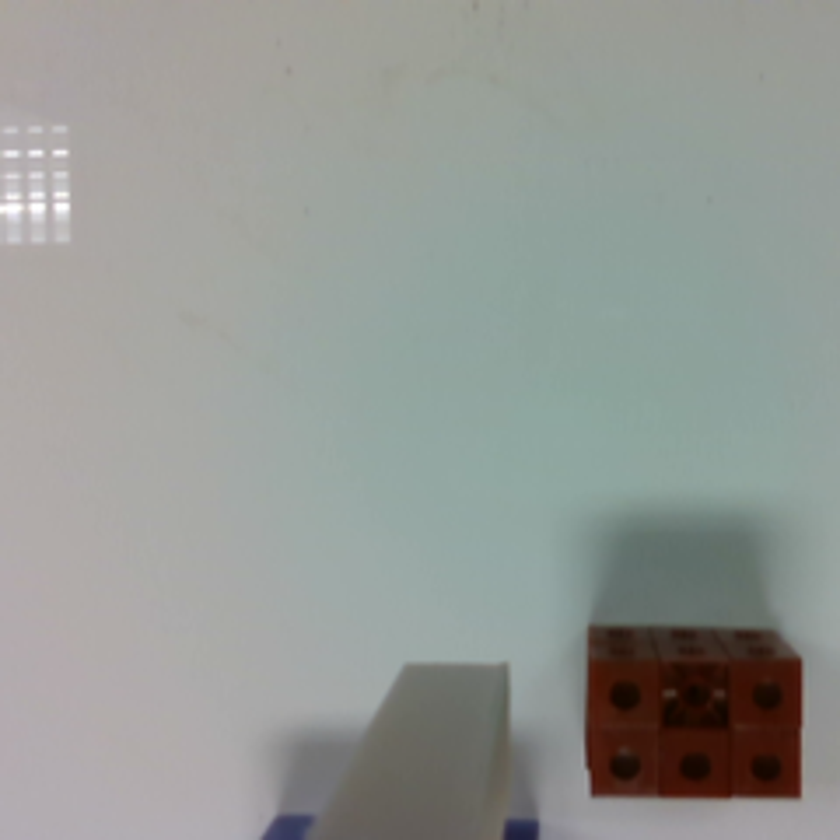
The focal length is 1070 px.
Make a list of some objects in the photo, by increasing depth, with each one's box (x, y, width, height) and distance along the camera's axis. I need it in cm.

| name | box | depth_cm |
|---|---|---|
| brown cube block | [588, 626, 74, 102] | 28.5 |
| brown cube block | [718, 630, 84, 98] | 28.6 |
| brown cube block | [651, 626, 77, 102] | 28.6 |
| brown cube block | [732, 728, 70, 70] | 28.8 |
| brown cube block | [658, 728, 74, 70] | 28.8 |
| brown cube block | [588, 728, 70, 70] | 28.8 |

